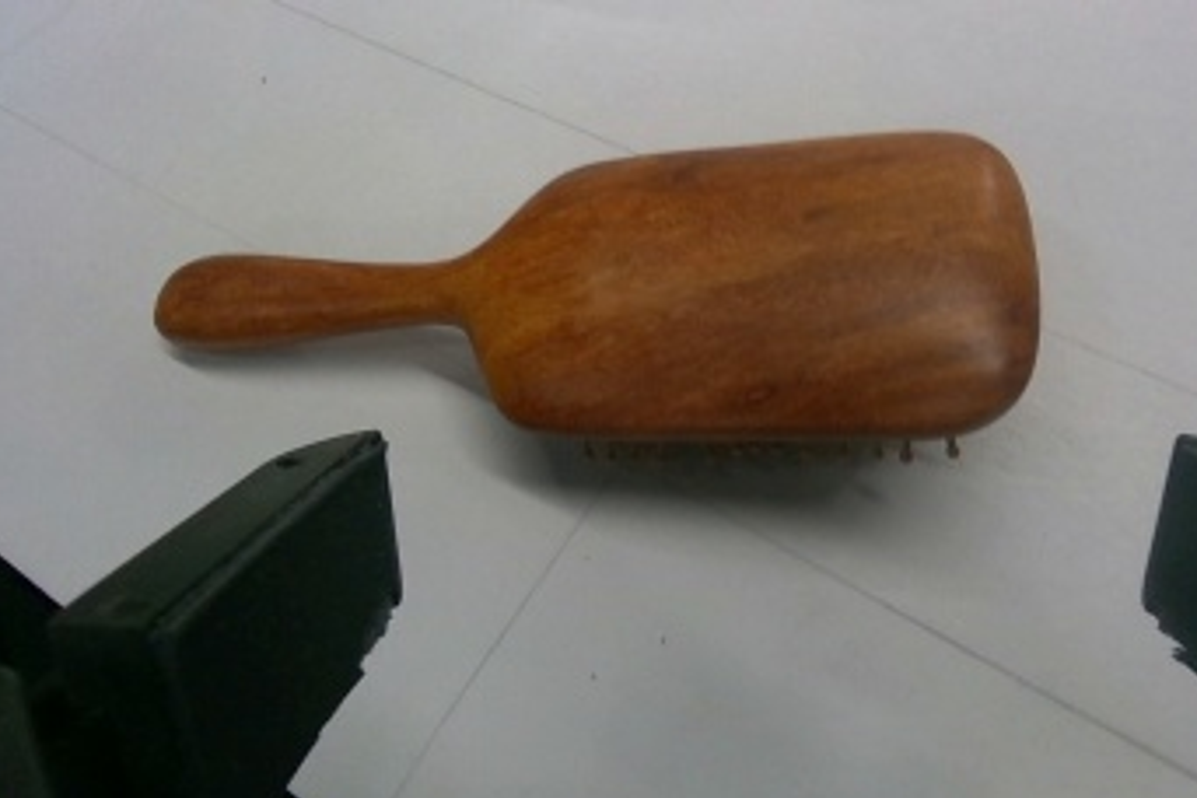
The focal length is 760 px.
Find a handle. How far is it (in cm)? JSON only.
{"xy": [239, 302], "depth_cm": 21.1}
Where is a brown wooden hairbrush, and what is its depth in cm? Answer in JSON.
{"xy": [764, 292], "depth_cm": 16.9}
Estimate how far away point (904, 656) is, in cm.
18.1
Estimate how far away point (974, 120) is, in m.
0.251
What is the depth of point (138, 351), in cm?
23.0
